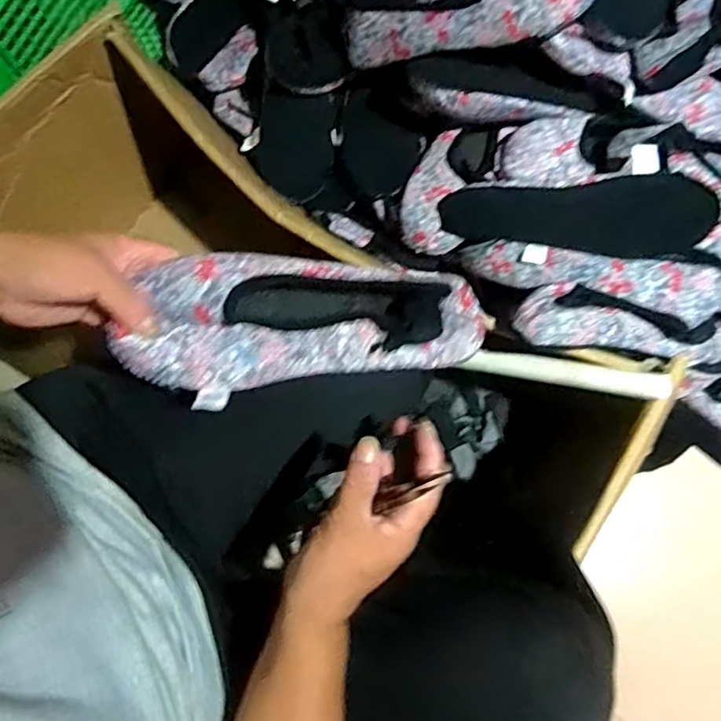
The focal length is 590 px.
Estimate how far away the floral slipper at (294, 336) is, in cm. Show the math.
Edge pixels: (107, 331), (484, 331)
Actual span across the line of sight ≈ 26.2 cm
Apparent span = 484 - 107 = 377 px
Distance = focal length · actual span / apparent span = 590 · 26.2 / 377 = 41.0 cm
